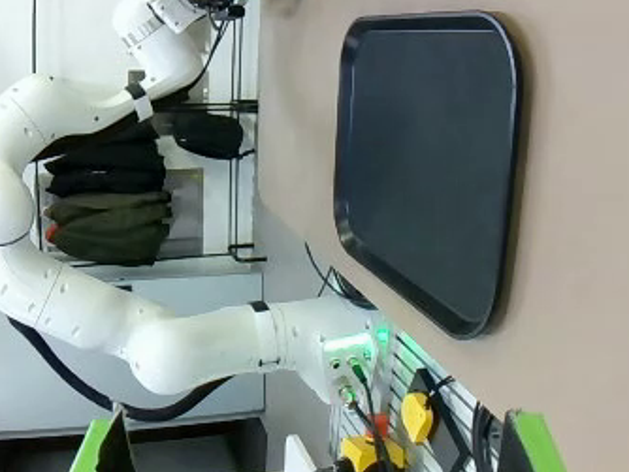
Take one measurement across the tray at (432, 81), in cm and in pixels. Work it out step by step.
Physical size ≈ 26.6 cm
Edge pixels: (419, 309), (434, 14)
Size in pixels = √((434 - 419)² + (309 - 14)²) = 295 px
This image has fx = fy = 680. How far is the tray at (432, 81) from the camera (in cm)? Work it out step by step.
Depth = focal length · physical size / size in pixels = 680 · 26.6 / 295 = 61.3 cm
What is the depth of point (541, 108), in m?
0.446
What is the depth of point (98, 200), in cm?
401.4
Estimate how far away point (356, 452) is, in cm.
100.7
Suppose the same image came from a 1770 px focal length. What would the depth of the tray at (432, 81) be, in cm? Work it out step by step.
Depth = focal length · physical size / size in pixels = 1770 · 26.6 / 295 = 159.6 cm
